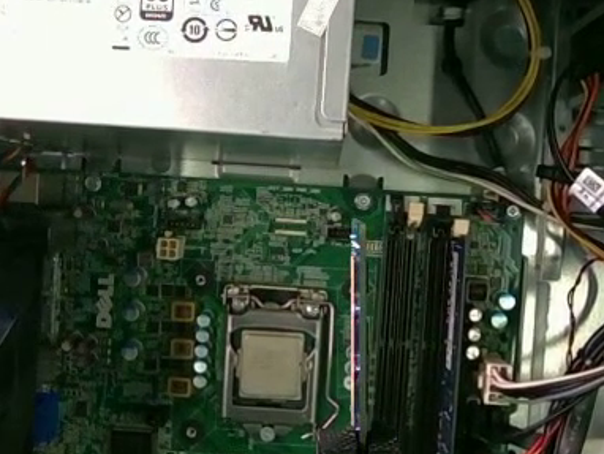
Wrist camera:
Looking at this photo, what's the depth of the spot at pixel (89, 261)?
Answer: 309 mm
How far away does the processor socket at (271, 363) sit from the point where this was shot?
Answer: 302 mm
Pick the farther one: the spot at pixel (470, 173) or the spot at pixel (304, 100).
Answer: the spot at pixel (470, 173)
which of the spot at pixel (113, 211) and the spot at pixel (576, 372) does the camera see from farther away
Answer: the spot at pixel (113, 211)
Please tell me the depth of the spot at pixel (43, 225) as seen from the camera.
Answer: 281 mm
